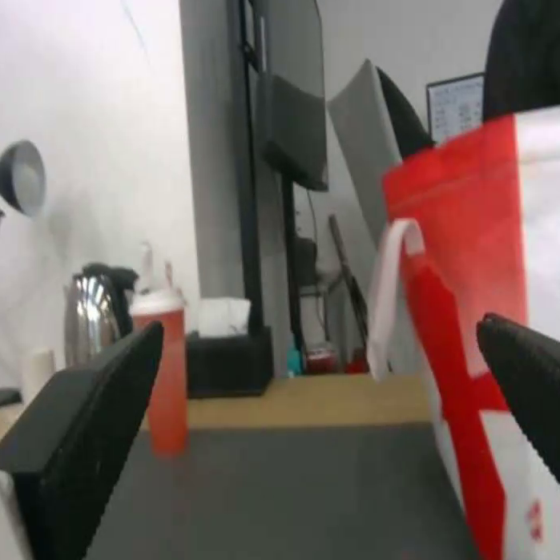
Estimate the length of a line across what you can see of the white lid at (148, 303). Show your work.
Real size ≈ 7.8 cm
Edge pixels: (129, 308), (181, 297)
Apparent size = sqrt((181 - 129)^2 + (308 - 297)^2) = 53 px
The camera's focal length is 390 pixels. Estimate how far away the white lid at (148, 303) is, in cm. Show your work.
Depth = focal length * real size / apparent size = 390 * 7.8 / 53 = 57.4 cm
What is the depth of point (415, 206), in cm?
33.9
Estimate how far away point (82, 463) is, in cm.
8.0
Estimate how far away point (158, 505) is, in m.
0.49
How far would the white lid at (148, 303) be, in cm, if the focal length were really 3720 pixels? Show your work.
Depth = focal length * real size / apparent size = 3720 * 7.8 / 53 = 547.5 cm
